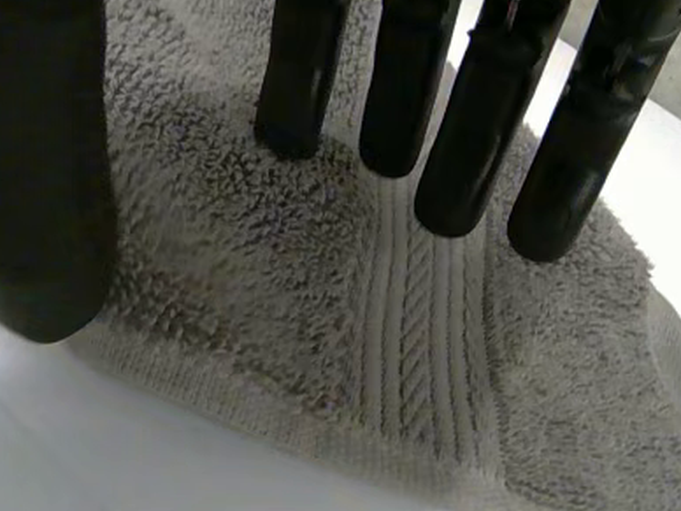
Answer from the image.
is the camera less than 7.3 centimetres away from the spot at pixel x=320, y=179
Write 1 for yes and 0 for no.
0

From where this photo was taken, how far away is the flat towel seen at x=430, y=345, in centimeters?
~14.8 centimetres

